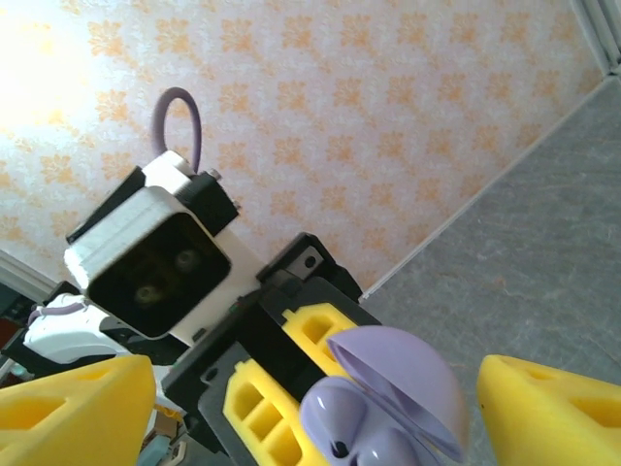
<question>Tell me the sideways distance I'd have to cover to line up with the lid at 408,374. [centimetres] Roughly is fine. Number only. Count right as positive.</question>
<answer>2</answer>
